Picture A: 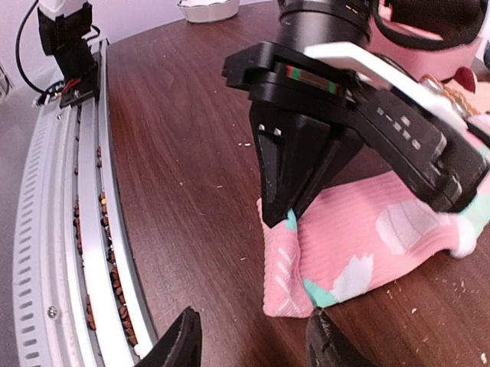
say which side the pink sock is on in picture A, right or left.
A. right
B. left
A
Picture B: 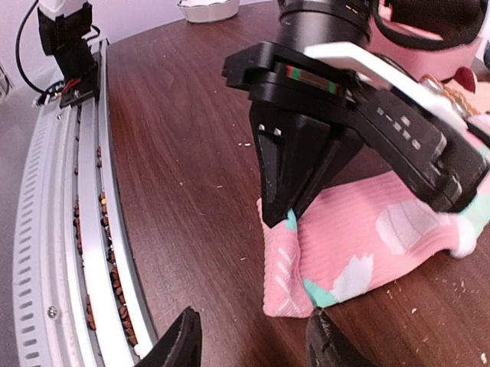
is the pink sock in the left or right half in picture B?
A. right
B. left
A
